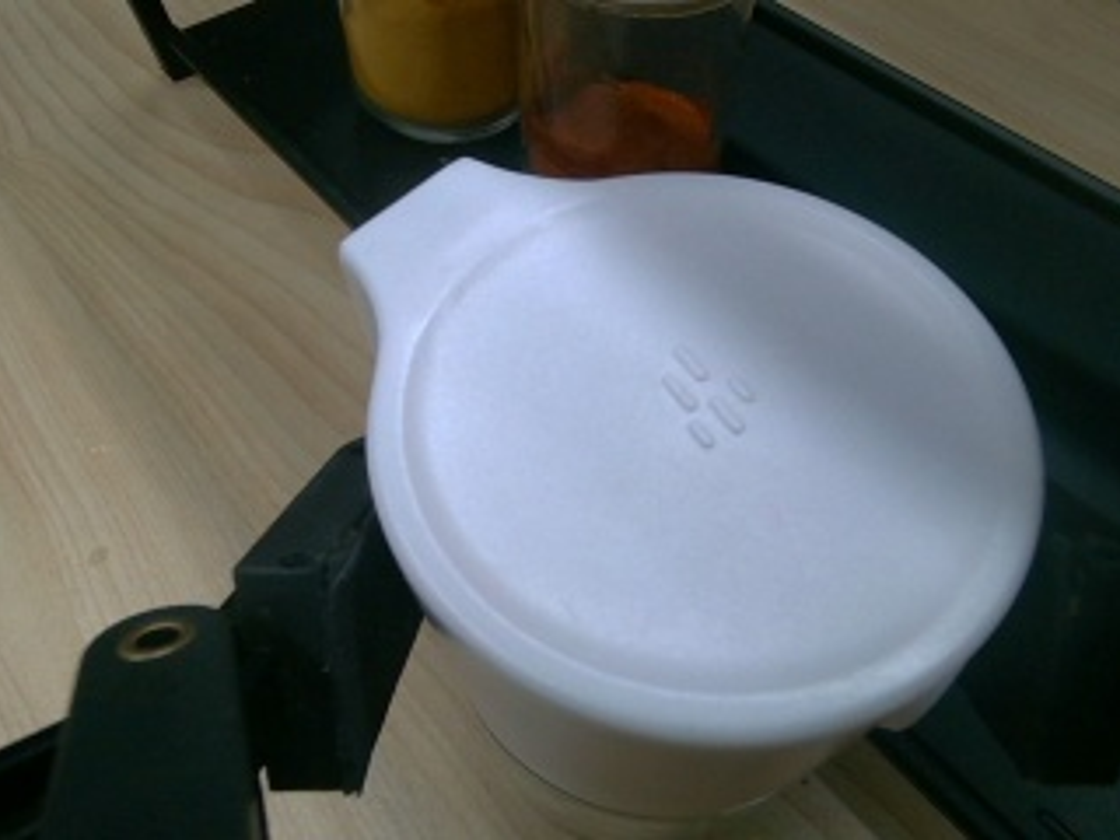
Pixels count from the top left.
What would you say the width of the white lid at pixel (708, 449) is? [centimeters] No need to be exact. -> About 5 centimeters
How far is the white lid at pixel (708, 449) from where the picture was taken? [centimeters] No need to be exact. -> About 5 centimeters
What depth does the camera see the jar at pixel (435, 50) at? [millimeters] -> About 230 millimeters
